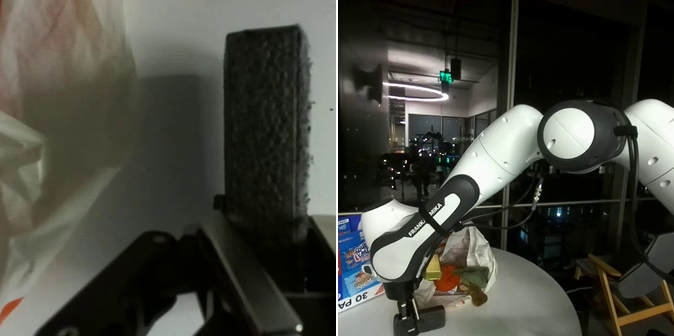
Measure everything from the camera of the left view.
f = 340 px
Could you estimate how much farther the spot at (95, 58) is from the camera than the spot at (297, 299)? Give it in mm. 88
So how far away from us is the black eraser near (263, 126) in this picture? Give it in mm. 110
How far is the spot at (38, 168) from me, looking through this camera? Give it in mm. 174
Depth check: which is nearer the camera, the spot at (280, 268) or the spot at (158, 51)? spot at (280, 268)
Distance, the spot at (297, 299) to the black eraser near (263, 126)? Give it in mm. 53
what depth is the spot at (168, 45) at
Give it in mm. 177
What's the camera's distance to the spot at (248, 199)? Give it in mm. 112
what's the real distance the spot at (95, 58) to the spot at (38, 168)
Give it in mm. 61
